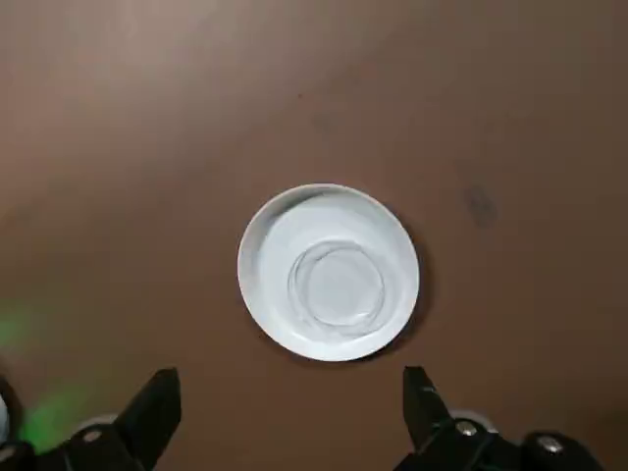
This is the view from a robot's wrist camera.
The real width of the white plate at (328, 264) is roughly 18.5 cm.
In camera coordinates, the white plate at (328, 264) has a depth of 39.3 cm.
